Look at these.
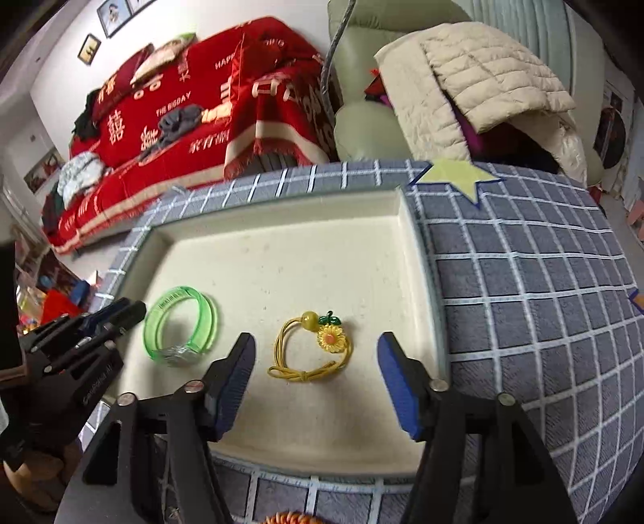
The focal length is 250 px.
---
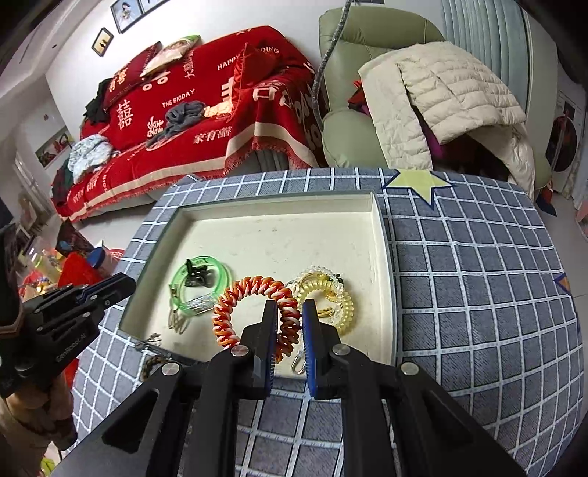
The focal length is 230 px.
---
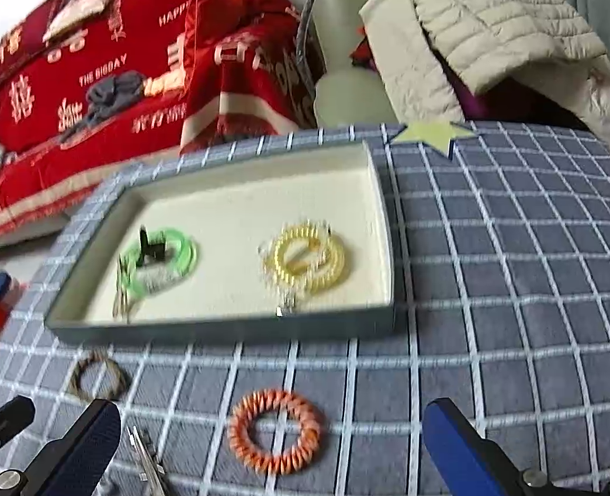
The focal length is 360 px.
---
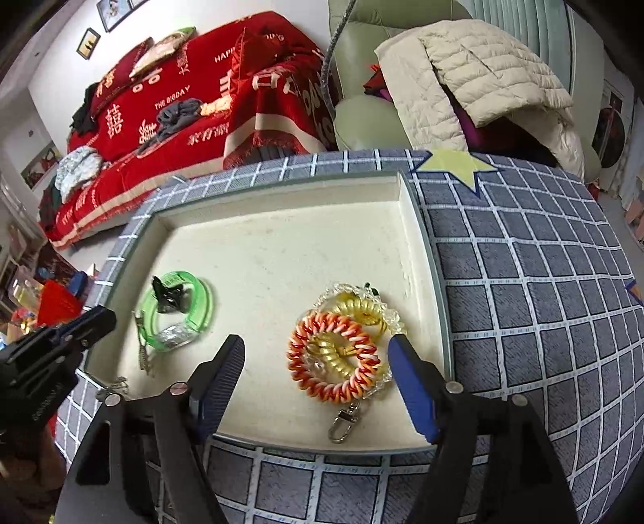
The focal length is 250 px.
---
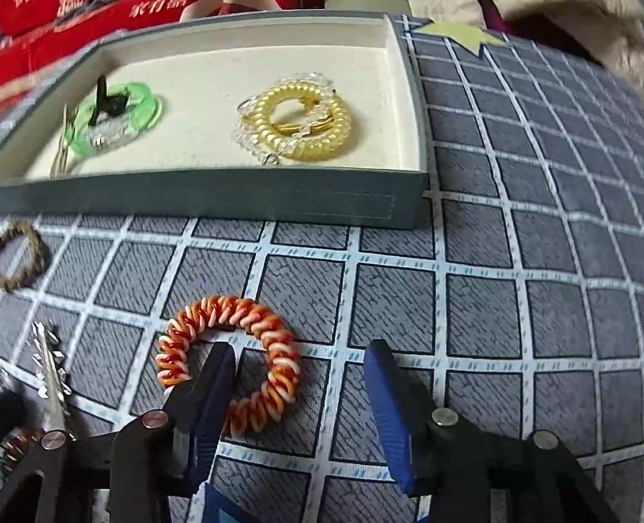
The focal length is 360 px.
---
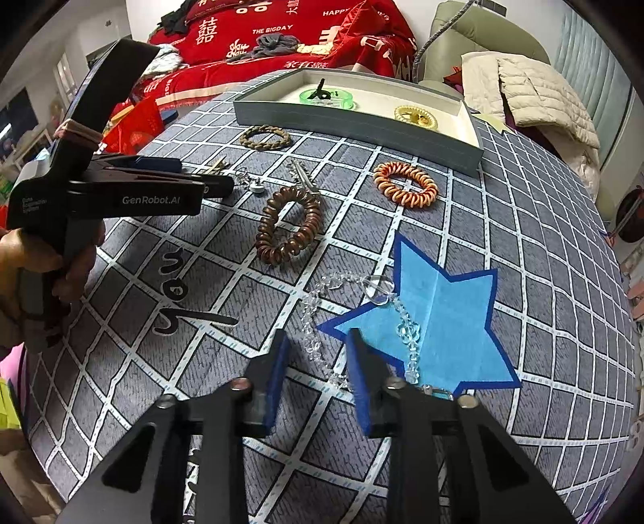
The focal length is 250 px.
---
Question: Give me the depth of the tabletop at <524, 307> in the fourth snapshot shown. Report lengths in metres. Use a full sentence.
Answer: The tabletop at <524, 307> in the fourth snapshot shown has a depth from the camera of 0.139m.

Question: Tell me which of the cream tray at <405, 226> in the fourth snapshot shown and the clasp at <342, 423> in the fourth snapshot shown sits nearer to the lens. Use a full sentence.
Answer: Weighing the cream tray at <405, 226> in the fourth snapshot shown against the clasp at <342, 423> in the fourth snapshot shown for camera distance, the nearer is the clasp.

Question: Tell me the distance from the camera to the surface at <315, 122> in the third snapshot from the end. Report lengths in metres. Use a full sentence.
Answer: In camera coordinates, the surface at <315, 122> in the third snapshot from the end has a depth of 0.709m.

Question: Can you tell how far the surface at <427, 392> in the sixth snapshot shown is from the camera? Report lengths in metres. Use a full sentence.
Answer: Judging by eye, the surface at <427, 392> in the sixth snapshot shown is 0.110m from the camera.

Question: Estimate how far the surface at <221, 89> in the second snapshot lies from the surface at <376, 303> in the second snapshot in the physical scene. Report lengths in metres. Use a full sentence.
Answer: The vector from the surface at <376, 303> in the second snapshot to the surface at <221, 89> in the second snapshot has a length of 1.500m.

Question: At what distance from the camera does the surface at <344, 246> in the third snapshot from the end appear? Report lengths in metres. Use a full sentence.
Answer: The z-distance from the camera to the surface at <344, 246> in the third snapshot from the end is 0.203m.

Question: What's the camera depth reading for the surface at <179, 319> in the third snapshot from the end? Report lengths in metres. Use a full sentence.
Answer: The surface at <179, 319> in the third snapshot from the end is at a depth of 0.193m.

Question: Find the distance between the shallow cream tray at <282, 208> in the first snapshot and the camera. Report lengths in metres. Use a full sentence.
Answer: Looking through the camera, the shallow cream tray at <282, 208> in the first snapshot is about 0.229m away.

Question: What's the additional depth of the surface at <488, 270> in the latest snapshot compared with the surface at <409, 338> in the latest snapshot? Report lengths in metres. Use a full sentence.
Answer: Compared with the surface at <409, 338> in the latest snapshot, the surface at <488, 270> in the latest snapshot is farther from the lens by 0.022m.

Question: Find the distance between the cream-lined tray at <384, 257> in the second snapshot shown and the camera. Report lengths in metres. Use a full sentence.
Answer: From where the picture was taken, the cream-lined tray at <384, 257> in the second snapshot shown is about 0.207m away.

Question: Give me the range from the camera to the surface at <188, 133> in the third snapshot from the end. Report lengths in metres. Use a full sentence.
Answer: The estimated depth of the surface at <188, 133> in the third snapshot from the end from the camera is 0.832m.

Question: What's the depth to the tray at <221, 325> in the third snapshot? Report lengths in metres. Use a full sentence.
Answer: The tray at <221, 325> in the third snapshot lies at roughly 0.222m from the camera.

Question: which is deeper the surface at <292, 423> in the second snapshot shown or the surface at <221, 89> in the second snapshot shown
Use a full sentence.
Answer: Between the surface at <221, 89> in the second snapshot shown and the surface at <292, 423> in the second snapshot shown, the one that lies farther from the camera is the surface at <221, 89> in the second snapshot shown.

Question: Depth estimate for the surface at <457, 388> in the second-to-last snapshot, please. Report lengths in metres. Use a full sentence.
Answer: Relative to the camera, the surface at <457, 388> in the second-to-last snapshot sits at a depth of 0.120m.

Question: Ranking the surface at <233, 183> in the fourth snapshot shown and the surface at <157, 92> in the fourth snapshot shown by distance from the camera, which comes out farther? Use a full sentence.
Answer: Given the surface at <233, 183> in the fourth snapshot shown and the surface at <157, 92> in the fourth snapshot shown, the farther one from the lens is the surface at <157, 92> in the fourth snapshot shown.

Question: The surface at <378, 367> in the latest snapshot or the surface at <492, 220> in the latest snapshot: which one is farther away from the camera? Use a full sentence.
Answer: Between the surface at <378, 367> in the latest snapshot and the surface at <492, 220> in the latest snapshot, the more distant from the lens is the surface at <492, 220> in the latest snapshot.

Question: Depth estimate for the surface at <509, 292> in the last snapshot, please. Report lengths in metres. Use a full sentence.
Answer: The surface at <509, 292> in the last snapshot lies at roughly 0.140m from the camera.

